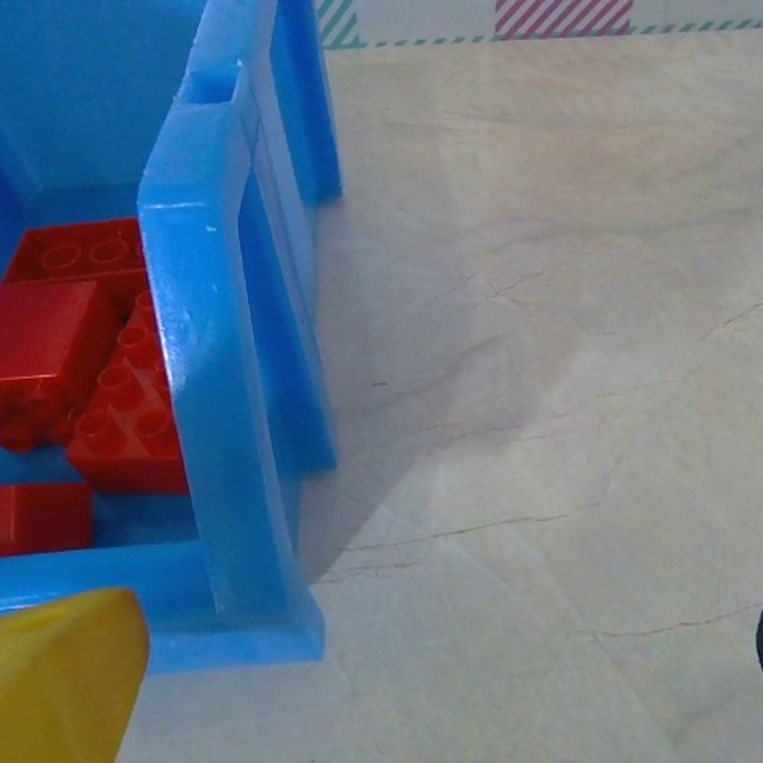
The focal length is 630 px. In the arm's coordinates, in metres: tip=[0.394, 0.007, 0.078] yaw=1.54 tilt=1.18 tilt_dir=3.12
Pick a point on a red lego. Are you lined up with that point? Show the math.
Red lego: pixel (35, 350)
Spot straight below the gripper: (458, 727)
Gap right in the picture ≈ -0.117 m
Gap up in the picture ≈ 0.086 m
Picture right, in the arm's axes = (cos(yaw), sin(yaw)) = (cos(1.54), sin(1.54)) = (0.031, 1.000)
Picture up, in the arm's axes = (-sin(yaw), cos(yaw)) = (-1.000, 0.031)
Move = gap right · picture right + gap up · picture up = -0.117 · (0.031, 1.000) + 0.086 · (-1.000, 0.031) = (-0.090, -0.114) m
Goal = tip + move = (0.394, 0.007) + (-0.090, -0.114) = (0.304, -0.107) m
Distance to move = √((-0.090)² + (-0.114)²) = 0.145 m
Lined up (within 0.02 m)? 0.145 ≥ 0.02, so no
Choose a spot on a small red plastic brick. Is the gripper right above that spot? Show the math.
Small red plastic brick: pixel (8, 520)
Spot straight below the gripper: (458, 727)
Gap right in the picture ≈ -0.107 m
Gap up in the picture ≈ 0.038 m
Picture right, in the arm's axes = (cos(yaw), sin(yaw)) = (cos(1.54), sin(1.54)) = (0.031, 1.000)
Picture up, in the arm's axes = (-sin(yaw), cos(yaw)) = (-1.000, 0.031)
Move = gap right · picture right + gap up · picture up = -0.107 · (0.031, 1.000) + 0.038 · (-1.000, 0.031) = (-0.041, -0.106) m
Goal = tip + move = (0.394, 0.007) + (-0.041, -0.106) = (0.353, -0.099) m
Distance to move = √((-0.041)² + (-0.106)²) = 0.114 m
Lined up (within 0.02 m)? 0.114 ≥ 0.02, so no
